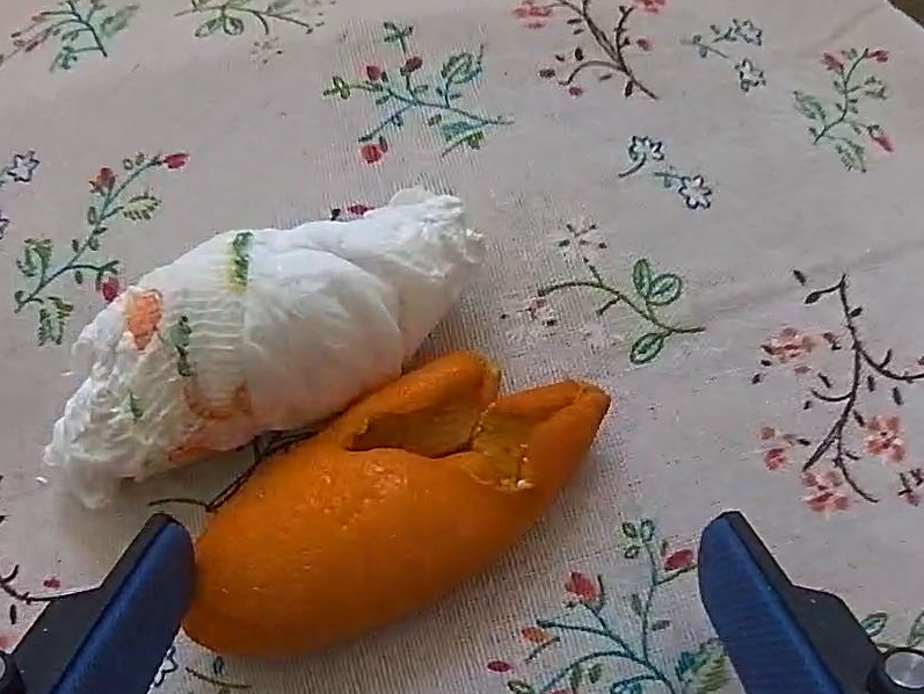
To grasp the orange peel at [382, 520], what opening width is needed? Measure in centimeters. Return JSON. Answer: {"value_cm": 3.6}
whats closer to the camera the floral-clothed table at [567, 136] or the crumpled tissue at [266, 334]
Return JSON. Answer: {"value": "crumpled tissue"}
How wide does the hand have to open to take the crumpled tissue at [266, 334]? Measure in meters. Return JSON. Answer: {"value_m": 0.036}
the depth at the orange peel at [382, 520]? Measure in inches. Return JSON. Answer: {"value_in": 4.5}
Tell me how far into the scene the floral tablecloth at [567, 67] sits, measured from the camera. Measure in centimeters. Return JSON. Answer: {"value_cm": 17.0}
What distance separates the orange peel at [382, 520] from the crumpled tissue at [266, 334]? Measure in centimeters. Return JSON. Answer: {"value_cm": 3.6}
